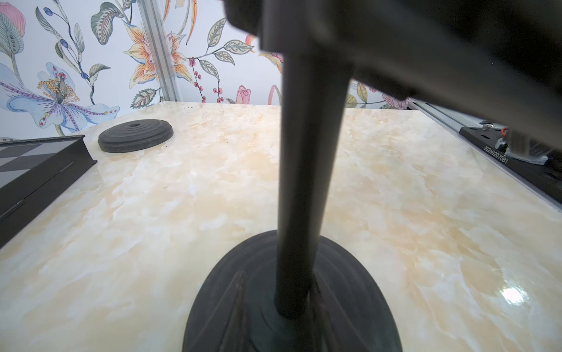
Along the approach axis, how far is the black chessboard located at (x=51, y=155) ahead of the jaws (cm)? Round it. Say it as you would aloud.
Answer: fourteen centimetres
What's the planar correction from the current tool axis to the black chessboard located at (x=51, y=155) (cm)? Round it. Say it as you would aloud.
Answer: twenty-five centimetres left; zero centimetres up
